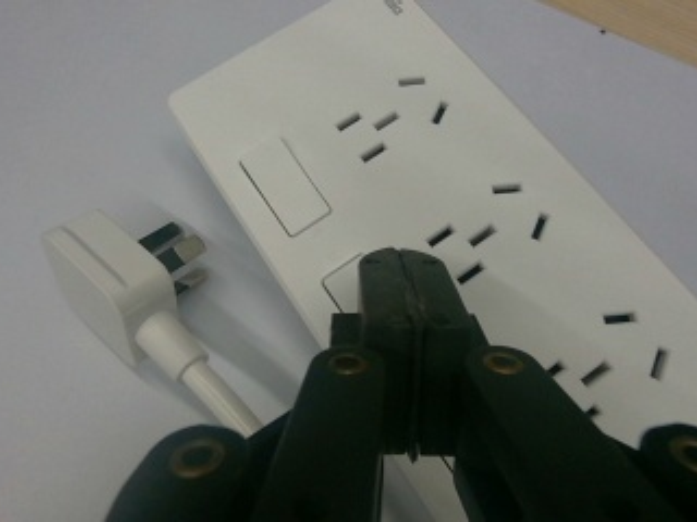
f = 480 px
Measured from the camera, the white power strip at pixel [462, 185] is 5.2 in away.
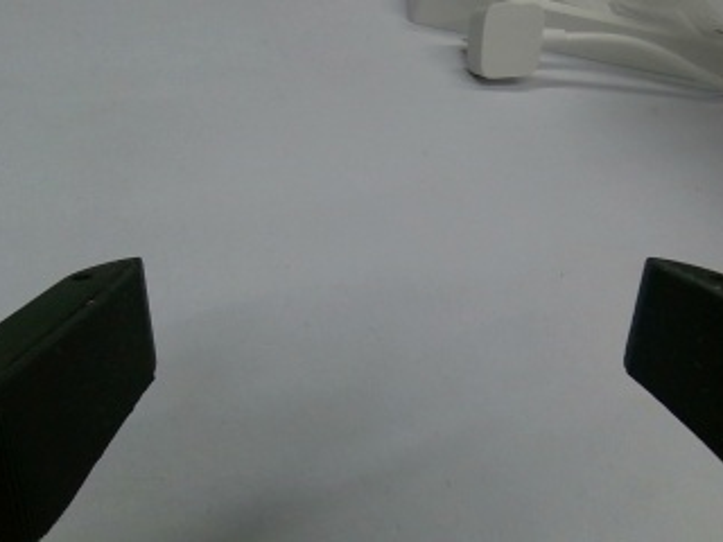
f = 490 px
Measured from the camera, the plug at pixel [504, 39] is 10.1 in away.
